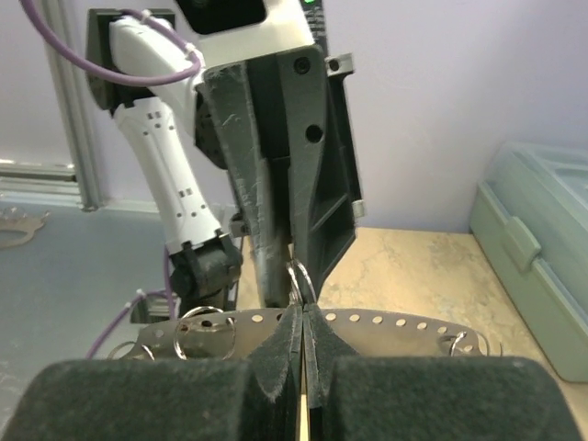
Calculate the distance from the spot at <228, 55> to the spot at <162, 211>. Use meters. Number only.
0.357
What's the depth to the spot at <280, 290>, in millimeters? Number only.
166
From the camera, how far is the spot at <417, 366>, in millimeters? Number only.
34
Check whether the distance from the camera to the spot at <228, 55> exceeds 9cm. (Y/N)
Y
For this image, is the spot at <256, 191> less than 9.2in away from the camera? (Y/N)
Y
